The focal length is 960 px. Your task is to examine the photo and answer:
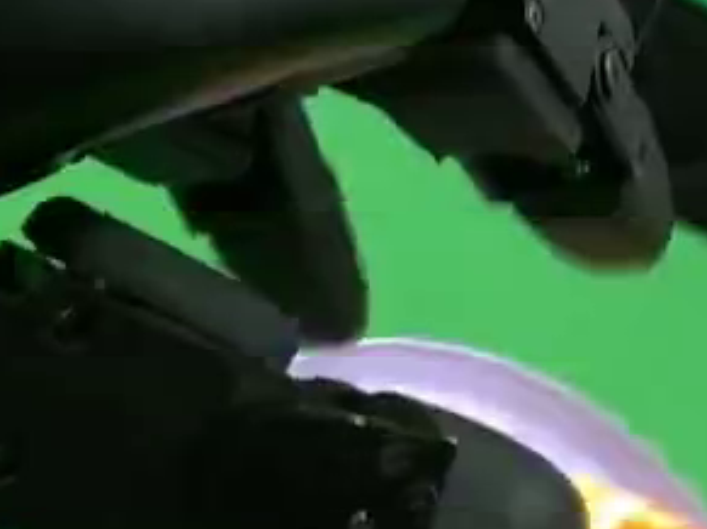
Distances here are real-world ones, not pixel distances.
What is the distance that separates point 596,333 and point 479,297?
0.198 feet

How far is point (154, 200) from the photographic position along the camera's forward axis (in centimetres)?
40.3

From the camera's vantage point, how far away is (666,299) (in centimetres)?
48.5

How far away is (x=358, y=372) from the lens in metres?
0.34

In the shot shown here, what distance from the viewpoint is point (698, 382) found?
17.09 inches

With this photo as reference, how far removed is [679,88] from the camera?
85.7 centimetres

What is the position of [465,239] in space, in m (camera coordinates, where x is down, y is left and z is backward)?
(-0.012, -0.055, -0.462)

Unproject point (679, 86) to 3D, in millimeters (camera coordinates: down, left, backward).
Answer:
(-166, -300, -855)

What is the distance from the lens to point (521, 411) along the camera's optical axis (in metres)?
0.36

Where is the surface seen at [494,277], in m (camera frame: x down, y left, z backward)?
(0.006, -0.066, -0.443)

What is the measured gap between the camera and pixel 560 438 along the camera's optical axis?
0.36 metres

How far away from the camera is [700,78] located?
2.789ft

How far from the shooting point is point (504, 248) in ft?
1.53
